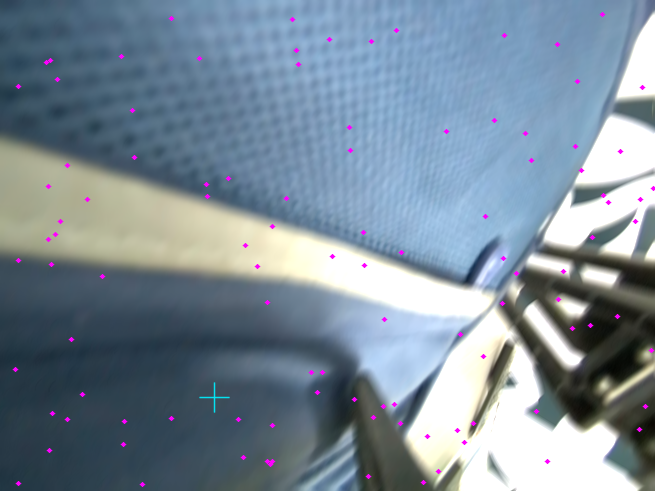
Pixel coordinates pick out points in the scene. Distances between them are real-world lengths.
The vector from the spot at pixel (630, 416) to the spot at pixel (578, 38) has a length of 144 mm.
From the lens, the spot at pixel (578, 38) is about 73 mm away.
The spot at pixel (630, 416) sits 125 mm from the camera.
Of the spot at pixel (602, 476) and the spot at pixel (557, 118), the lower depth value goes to the spot at pixel (557, 118).
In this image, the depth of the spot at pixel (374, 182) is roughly 58 mm.
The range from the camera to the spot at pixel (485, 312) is 136 mm.
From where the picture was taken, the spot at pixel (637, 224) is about 491 mm away.
